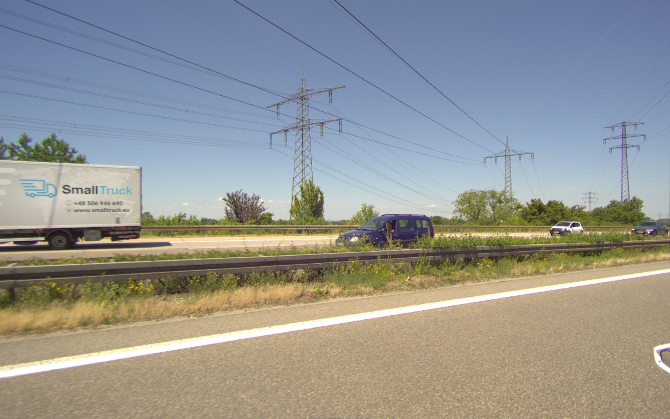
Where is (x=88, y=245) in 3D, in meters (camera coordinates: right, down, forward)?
(-10.83, 1.39, 14.94)

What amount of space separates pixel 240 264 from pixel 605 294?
7.07 metres

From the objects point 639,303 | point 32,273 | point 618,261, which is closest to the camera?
point 32,273

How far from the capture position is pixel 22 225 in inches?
530

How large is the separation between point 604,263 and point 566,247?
1.38 m

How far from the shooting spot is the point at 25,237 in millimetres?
13514

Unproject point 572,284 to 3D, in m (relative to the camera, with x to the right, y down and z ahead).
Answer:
(5.13, 1.51, 7.52)

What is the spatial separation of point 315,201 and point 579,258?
23689mm

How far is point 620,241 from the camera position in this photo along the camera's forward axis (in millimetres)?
14484

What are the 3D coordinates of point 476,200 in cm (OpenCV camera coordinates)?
(2535, -207, 6253)

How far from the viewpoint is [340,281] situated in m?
7.10

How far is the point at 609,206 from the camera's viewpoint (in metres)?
66.4

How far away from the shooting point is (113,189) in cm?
1502

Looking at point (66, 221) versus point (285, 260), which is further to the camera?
point (66, 221)

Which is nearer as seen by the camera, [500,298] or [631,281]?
[500,298]

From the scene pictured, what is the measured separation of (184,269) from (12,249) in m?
11.9

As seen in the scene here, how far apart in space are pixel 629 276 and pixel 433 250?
4832 millimetres

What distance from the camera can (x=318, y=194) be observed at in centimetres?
3316

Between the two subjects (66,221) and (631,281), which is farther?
(66,221)

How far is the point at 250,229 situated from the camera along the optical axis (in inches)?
1140

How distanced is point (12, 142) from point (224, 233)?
16454mm

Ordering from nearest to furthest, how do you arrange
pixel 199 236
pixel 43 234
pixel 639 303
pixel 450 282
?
pixel 639 303, pixel 450 282, pixel 43 234, pixel 199 236

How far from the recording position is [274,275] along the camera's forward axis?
23.5ft
